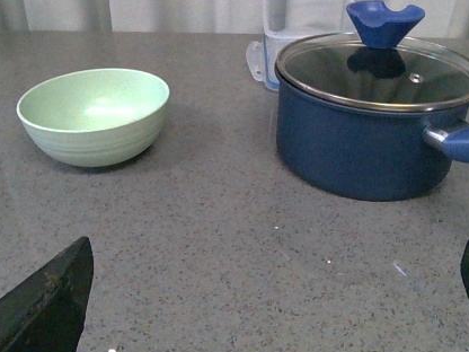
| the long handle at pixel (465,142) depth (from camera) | 11.7 in |
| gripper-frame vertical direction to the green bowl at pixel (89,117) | down |
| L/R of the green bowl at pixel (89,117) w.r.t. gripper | left |
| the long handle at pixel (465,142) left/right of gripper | right |
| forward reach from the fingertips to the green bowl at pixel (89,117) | 13.4 in |
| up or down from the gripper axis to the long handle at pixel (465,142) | down |
